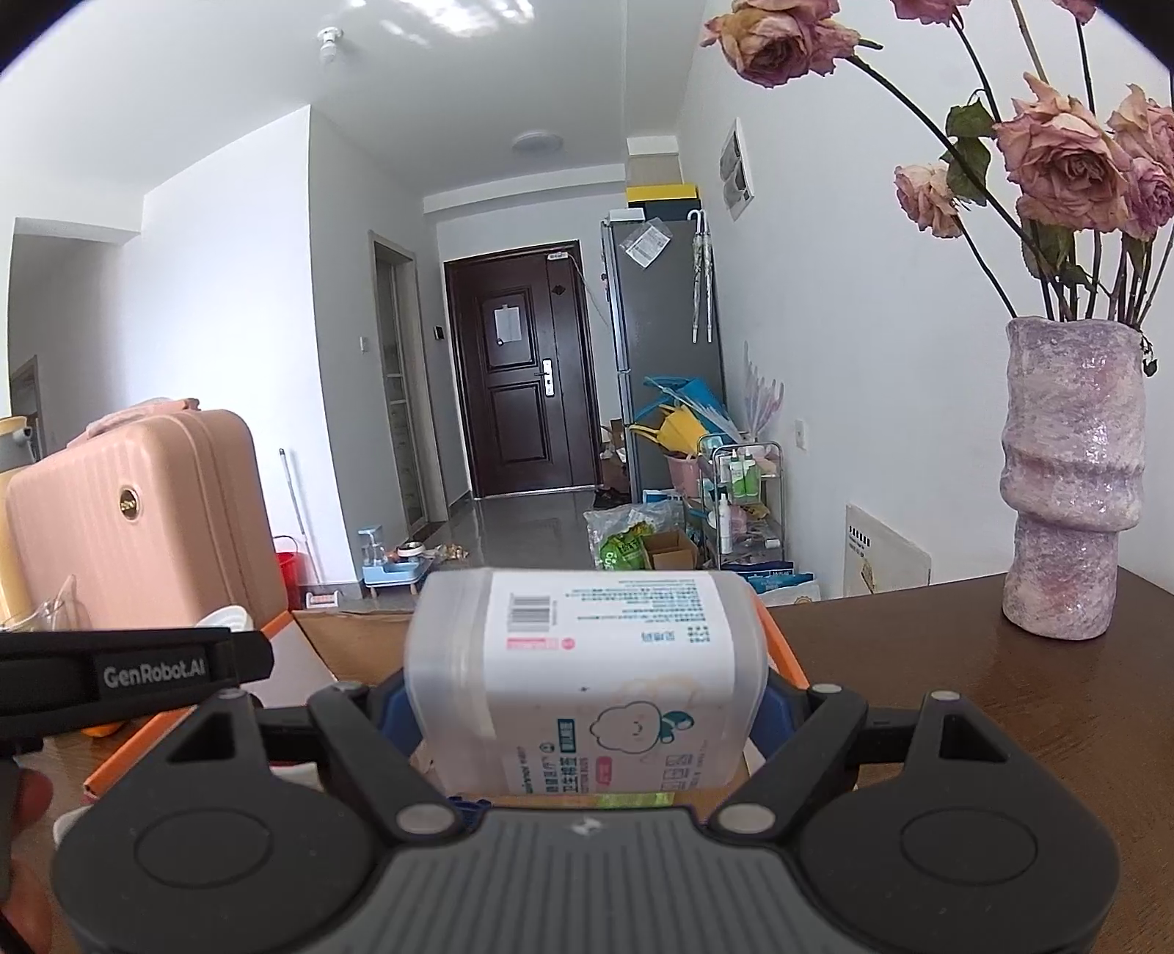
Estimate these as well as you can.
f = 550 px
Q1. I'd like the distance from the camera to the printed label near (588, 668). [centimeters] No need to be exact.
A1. 10 cm

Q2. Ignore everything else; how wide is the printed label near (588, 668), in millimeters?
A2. 49 mm

